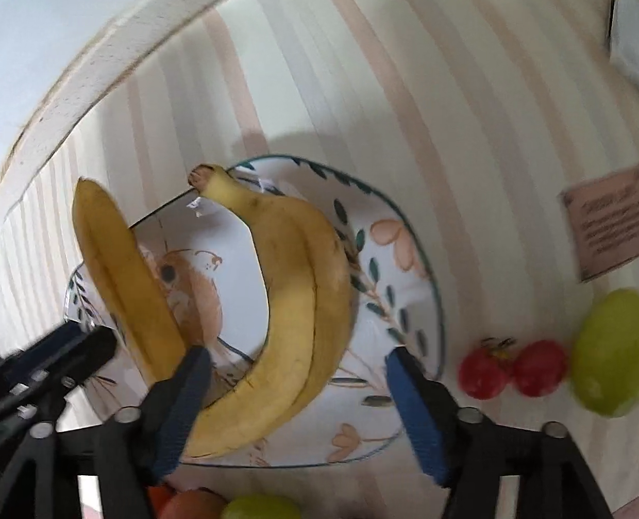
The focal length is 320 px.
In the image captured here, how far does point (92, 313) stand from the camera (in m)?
0.205

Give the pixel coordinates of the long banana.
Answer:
[124, 274]

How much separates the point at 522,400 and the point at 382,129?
0.165 m

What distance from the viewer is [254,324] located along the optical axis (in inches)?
6.71

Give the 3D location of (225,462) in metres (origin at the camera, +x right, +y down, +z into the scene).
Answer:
(-0.056, 0.126, 0.163)

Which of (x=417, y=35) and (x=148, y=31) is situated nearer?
(x=417, y=35)

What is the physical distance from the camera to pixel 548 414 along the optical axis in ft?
0.439

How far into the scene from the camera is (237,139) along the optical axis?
173 mm

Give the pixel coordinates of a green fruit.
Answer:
(616, 351)

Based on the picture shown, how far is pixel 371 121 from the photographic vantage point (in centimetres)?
15.1

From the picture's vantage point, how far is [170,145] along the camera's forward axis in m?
0.187

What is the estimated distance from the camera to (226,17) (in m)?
0.167

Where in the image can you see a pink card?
(610, 223)

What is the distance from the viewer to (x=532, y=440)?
0.207 feet

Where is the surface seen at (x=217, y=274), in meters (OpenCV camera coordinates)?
(-0.058, 0.008, 0.174)

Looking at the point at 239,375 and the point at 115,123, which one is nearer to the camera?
the point at 239,375

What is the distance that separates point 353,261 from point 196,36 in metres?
0.191

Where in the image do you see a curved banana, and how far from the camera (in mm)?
(300, 310), 125 mm

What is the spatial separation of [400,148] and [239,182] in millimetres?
80

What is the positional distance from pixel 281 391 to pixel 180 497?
16.8 cm
